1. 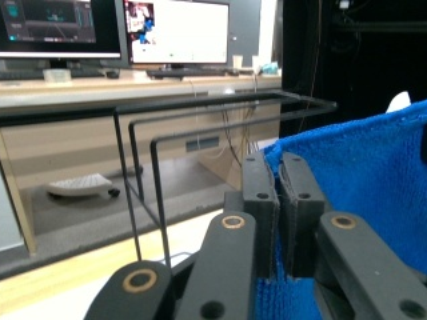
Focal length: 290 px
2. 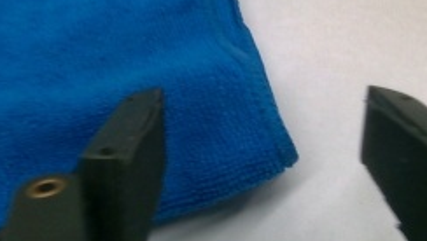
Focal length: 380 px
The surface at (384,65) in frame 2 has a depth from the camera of 0.16 m.
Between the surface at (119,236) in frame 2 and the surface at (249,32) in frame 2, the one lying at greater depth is the surface at (249,32) in frame 2.
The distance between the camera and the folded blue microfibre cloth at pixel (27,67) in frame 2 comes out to 0.15 m.
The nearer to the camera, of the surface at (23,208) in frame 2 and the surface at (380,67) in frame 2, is the surface at (23,208) in frame 2.
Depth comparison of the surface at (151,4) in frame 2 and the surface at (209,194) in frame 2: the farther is the surface at (151,4) in frame 2.
